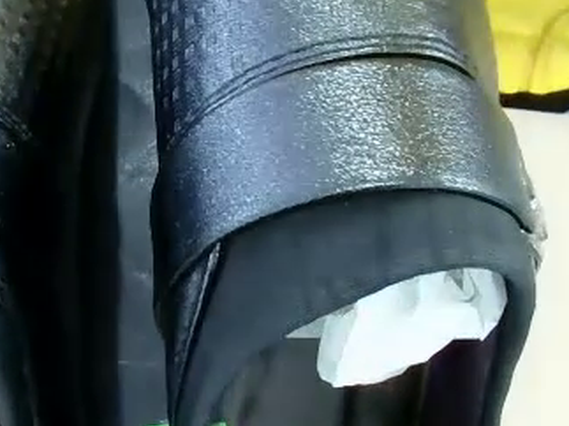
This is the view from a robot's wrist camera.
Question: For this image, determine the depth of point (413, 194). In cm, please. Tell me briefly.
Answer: Point (413, 194) sits about 8.7 centimeters away.

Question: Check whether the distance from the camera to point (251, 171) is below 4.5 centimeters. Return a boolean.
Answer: false

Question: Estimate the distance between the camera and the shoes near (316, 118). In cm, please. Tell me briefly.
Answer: Close to 9.2 centimeters.

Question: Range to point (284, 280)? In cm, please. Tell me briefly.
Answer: Roughly 8.6 centimeters.

